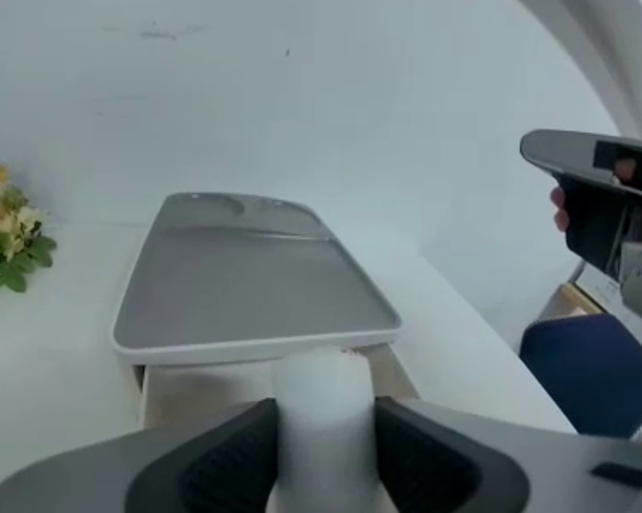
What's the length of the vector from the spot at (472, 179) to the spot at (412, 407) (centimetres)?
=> 54.9 centimeters
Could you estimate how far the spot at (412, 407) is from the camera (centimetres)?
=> 8.1 centimeters
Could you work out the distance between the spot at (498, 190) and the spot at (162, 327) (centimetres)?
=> 66.9 centimeters
